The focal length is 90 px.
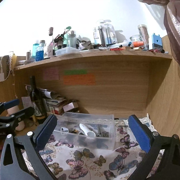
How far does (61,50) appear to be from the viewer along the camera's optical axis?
24.2cm

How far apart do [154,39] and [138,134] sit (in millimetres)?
353

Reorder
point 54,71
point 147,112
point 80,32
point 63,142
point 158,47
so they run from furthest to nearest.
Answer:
point 54,71
point 80,32
point 147,112
point 63,142
point 158,47

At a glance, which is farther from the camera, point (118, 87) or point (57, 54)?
point (118, 87)

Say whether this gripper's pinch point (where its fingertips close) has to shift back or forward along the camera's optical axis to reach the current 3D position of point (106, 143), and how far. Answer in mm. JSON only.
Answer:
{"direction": "forward", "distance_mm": 126}

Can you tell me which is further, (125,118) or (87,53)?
(125,118)

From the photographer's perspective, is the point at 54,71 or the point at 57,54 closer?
the point at 57,54

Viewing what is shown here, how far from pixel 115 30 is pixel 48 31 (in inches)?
14.50

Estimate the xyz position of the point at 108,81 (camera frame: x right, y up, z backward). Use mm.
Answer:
(100, 47, -467)

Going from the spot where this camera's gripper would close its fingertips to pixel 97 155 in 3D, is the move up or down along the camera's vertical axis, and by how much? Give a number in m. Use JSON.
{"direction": "down", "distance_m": 0.198}

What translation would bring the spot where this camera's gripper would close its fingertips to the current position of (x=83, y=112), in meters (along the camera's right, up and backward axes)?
(-0.047, -0.108, -0.420)

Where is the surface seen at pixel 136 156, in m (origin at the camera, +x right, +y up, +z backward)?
(0.163, -0.237, -0.200)

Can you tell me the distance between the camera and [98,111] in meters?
0.524

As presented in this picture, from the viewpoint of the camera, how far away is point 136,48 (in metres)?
0.218

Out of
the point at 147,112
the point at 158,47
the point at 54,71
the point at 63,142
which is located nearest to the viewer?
the point at 158,47

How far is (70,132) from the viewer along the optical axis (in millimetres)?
377

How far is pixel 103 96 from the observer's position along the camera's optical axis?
494 millimetres

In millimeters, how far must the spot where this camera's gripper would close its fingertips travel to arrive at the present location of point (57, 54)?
229

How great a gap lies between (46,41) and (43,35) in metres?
0.077

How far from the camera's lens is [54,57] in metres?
0.274

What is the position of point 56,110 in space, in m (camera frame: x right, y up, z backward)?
(-0.196, -0.116, -0.464)

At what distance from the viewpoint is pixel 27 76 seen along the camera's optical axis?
18.82 inches

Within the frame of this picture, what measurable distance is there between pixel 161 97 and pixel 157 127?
0.137 metres

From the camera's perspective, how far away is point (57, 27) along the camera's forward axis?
465 mm

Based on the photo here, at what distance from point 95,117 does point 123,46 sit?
351mm

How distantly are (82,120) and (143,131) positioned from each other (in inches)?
16.79

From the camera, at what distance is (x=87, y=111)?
1.778 feet
